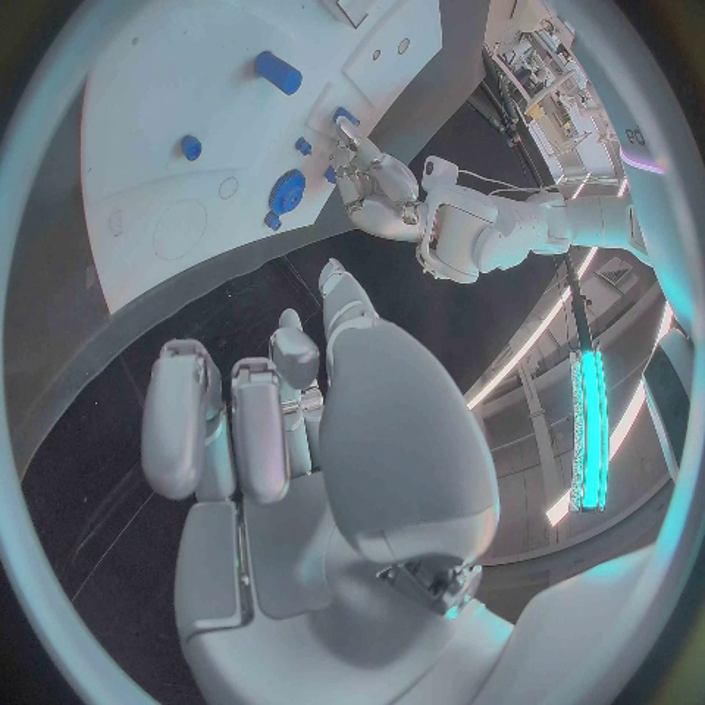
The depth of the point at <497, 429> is 2.377m.
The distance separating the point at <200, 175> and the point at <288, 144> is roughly 0.114m.
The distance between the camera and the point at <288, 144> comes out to 0.185m.
